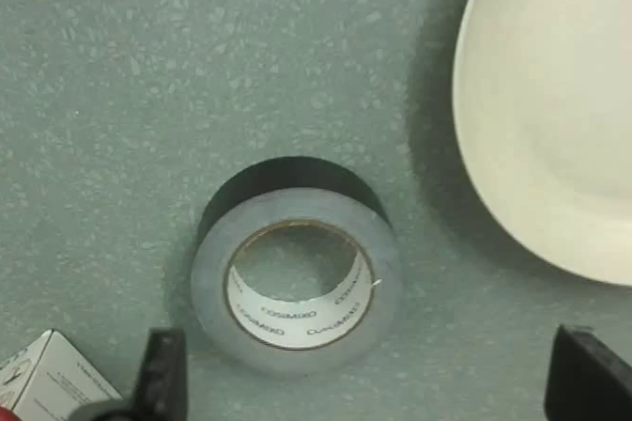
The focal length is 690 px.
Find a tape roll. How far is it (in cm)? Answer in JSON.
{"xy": [292, 338], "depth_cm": 40.4}
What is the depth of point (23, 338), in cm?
46.2
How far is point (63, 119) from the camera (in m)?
0.392
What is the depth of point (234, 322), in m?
0.388
